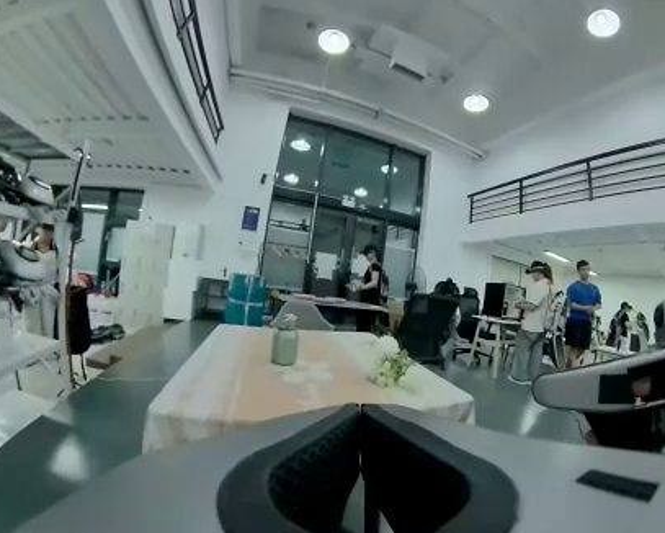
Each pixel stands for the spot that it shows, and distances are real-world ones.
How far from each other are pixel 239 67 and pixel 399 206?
467.6cm

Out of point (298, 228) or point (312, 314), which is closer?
point (312, 314)

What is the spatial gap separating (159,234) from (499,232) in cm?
673.4

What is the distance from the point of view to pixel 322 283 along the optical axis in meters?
5.173

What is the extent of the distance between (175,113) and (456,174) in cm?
617.5

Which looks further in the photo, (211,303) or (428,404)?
(211,303)

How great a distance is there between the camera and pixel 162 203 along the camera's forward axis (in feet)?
13.856

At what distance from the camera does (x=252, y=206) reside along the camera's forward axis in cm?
464.2

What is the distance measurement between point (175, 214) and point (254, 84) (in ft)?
10.205

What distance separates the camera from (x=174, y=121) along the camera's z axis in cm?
226.9

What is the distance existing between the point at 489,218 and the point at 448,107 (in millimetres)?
2895

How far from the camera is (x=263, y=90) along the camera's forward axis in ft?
15.218

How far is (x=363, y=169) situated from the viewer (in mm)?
5624

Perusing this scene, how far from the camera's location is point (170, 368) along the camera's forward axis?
2.035 metres

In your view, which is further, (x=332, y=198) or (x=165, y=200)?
(x=332, y=198)

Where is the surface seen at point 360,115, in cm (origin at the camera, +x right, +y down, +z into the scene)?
(58.0, -351.3, 524.7)

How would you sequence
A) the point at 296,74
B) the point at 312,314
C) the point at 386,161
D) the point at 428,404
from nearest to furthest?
the point at 428,404 → the point at 312,314 → the point at 296,74 → the point at 386,161

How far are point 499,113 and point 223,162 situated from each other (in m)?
6.227

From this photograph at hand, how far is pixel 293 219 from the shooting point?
5049mm

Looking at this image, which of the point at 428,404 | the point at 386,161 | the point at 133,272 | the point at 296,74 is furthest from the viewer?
the point at 386,161

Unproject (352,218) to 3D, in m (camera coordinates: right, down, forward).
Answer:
(0.429, -1.086, 5.477)

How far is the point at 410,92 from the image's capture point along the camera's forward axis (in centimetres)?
495.3

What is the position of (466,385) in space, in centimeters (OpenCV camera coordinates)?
(149.3, 133.2, 234.2)
